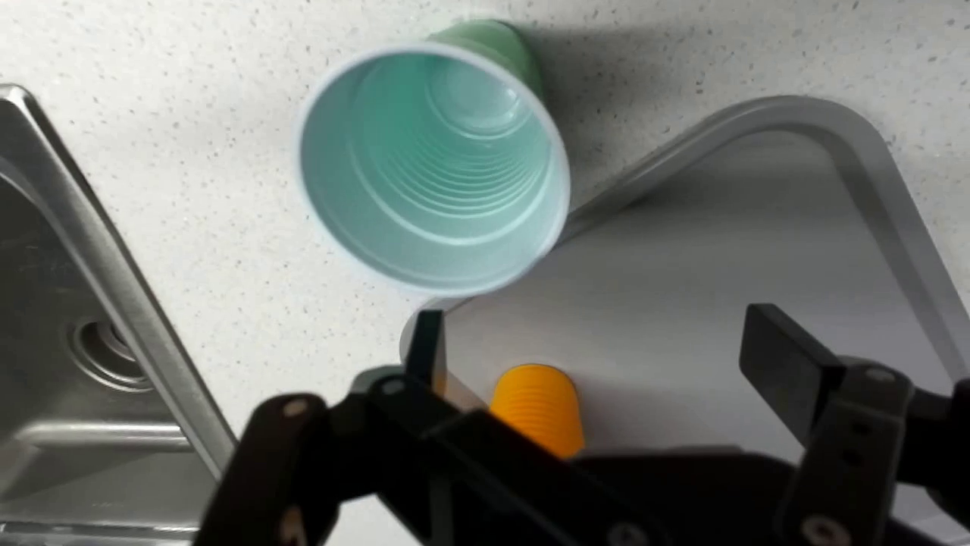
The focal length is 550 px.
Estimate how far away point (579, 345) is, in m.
0.367
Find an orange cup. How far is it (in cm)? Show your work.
Location: (533, 399)
Endpoints: (501, 377), (581, 427)
Apparent size = sqrt((581 - 501)^2 + (427 - 377)^2) = 94 px
True size: about 6.2 cm
Depth = focal length * true size / apparent size = 550 * 6.2 / 94 = 36.3 cm
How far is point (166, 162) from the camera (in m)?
0.324
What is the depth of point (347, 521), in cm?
52.6
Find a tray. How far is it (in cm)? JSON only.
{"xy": [762, 214], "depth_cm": 30.1}
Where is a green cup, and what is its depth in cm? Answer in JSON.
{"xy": [433, 167], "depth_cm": 24.7}
